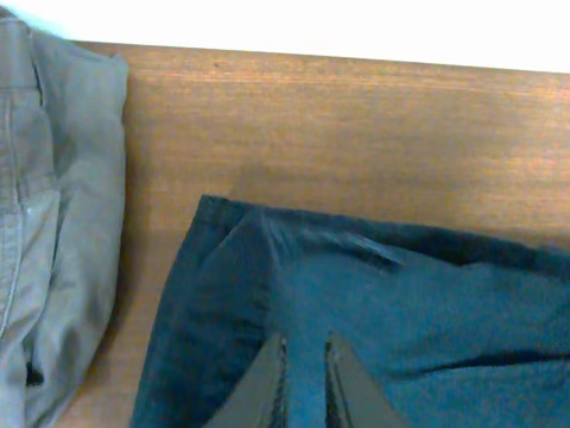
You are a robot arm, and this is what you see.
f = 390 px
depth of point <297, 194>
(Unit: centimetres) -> The depth is 28.5 cm.
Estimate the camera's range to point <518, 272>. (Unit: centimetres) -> It's 27.3 cm away.
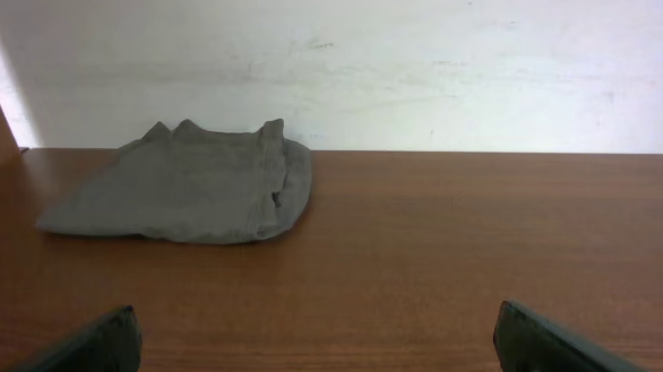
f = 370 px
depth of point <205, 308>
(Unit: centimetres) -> The depth is 31.8 cm.
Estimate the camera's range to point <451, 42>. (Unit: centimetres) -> It's 55.0 cm away.
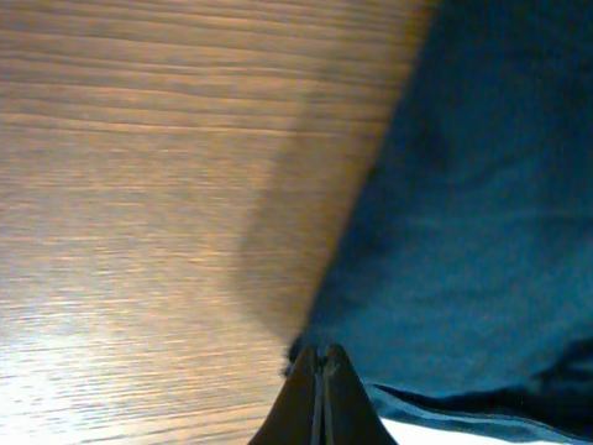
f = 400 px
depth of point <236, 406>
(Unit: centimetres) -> The depth is 20.7 cm.
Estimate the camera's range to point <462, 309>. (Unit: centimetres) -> It's 19.1 cm away.
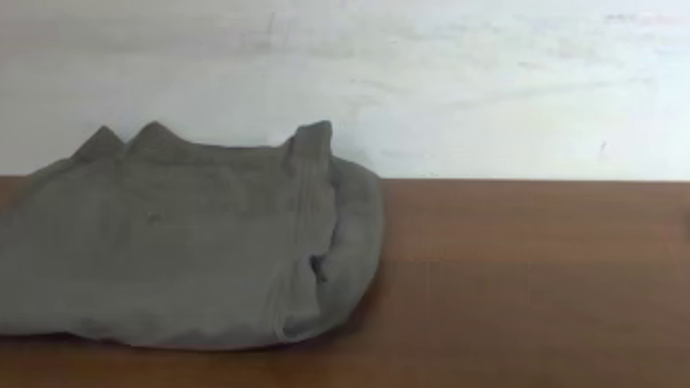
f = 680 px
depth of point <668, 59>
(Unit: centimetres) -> The depth is 56.3 cm.
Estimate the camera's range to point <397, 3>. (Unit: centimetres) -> It's 57.3 cm away.
